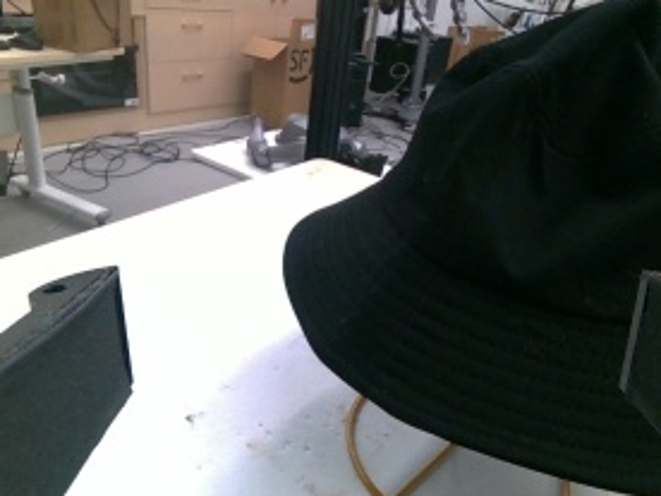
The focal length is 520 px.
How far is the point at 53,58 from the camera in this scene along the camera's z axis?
1446 mm

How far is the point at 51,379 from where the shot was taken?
6.9cm

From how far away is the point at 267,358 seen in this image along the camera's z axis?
44.1 cm

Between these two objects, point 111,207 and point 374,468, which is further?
point 111,207

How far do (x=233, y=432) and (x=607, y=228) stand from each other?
27.4cm

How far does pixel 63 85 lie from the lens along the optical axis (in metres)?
2.501

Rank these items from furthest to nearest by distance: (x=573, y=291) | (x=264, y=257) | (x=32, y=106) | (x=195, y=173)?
(x=195, y=173)
(x=32, y=106)
(x=264, y=257)
(x=573, y=291)

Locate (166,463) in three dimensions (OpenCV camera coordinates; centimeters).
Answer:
(-10.8, 14.3, 33.7)

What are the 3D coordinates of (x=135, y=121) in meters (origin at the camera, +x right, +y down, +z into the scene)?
(-1.072, -0.697, 2.853)

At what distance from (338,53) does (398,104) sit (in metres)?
2.177

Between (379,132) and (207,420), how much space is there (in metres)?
3.129

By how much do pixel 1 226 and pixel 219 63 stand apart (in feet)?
5.566

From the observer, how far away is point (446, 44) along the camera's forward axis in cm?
369.9

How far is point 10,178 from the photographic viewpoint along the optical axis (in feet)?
6.841

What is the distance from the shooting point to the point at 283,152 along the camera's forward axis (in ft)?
8.384

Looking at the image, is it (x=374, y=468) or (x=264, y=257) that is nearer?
(x=374, y=468)

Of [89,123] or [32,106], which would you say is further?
[89,123]

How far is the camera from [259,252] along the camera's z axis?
1.967ft

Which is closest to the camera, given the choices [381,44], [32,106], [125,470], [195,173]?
[125,470]

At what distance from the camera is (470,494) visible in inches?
13.58

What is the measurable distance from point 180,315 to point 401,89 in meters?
3.522

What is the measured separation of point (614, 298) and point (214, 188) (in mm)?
2280

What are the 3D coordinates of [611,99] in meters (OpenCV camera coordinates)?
(0.125, -0.066, 0.232)
